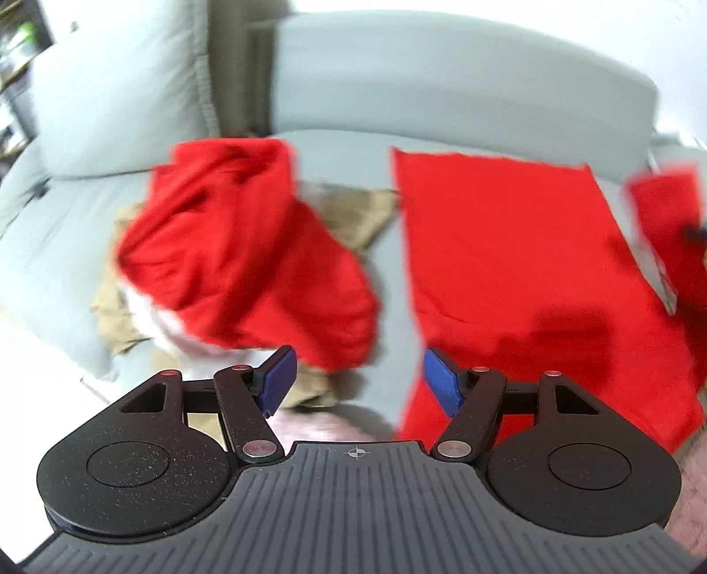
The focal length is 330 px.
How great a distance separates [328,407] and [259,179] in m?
0.23

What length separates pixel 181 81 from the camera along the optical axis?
46.9 cm

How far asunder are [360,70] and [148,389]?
0.68m

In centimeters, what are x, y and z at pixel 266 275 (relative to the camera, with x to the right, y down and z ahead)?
(-8.0, -0.2, 27.0)

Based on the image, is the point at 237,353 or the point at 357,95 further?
the point at 357,95

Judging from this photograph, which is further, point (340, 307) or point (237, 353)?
point (340, 307)

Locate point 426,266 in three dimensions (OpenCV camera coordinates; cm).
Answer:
(7.9, -1.4, 40.2)

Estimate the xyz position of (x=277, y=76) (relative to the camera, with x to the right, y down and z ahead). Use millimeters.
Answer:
(-192, -456, 631)

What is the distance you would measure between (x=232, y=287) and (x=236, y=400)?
0.561 feet

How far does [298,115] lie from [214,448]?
0.74m

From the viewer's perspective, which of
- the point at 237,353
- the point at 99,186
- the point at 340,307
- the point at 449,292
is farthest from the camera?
the point at 99,186

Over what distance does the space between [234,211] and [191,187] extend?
67 millimetres

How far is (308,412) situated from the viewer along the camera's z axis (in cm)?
27.0

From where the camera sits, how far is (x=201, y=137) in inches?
22.20

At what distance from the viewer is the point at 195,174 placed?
1.009 feet

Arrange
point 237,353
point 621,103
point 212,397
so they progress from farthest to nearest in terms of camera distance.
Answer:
point 621,103, point 237,353, point 212,397

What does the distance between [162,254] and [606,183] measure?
74.8 centimetres

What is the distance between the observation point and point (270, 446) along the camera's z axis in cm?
6.2

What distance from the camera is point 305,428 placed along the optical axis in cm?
24.7

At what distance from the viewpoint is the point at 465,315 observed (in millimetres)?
351

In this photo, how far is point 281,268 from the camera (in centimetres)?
28.3

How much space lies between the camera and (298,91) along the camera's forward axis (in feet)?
2.09

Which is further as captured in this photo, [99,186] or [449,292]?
[99,186]
